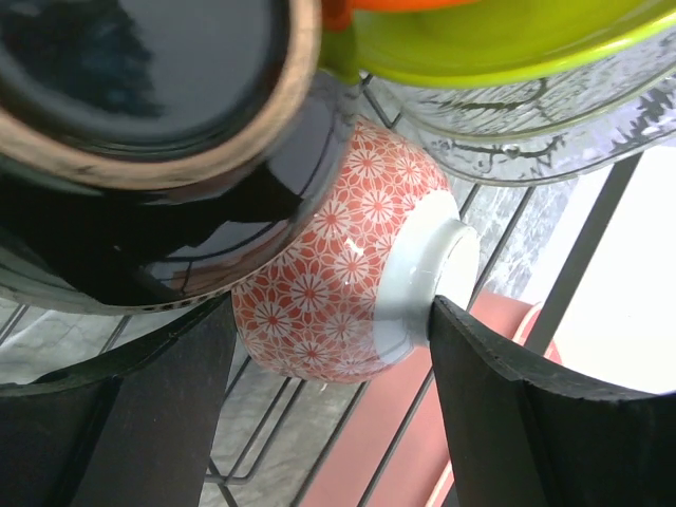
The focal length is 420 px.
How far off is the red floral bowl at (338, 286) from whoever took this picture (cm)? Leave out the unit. 12.7
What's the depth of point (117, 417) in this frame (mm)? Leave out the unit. 72
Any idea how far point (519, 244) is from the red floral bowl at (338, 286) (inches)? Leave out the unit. 14.2
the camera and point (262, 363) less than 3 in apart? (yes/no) no
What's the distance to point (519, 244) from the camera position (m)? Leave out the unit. 0.436
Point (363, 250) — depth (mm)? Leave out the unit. 127
